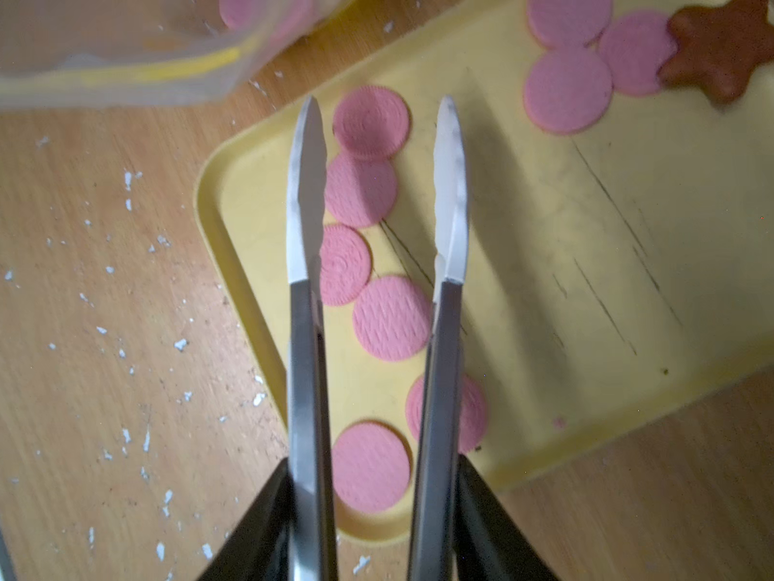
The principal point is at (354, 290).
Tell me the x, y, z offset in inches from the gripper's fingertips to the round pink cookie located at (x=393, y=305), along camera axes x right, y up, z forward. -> (0.6, 1.6, 3.3)
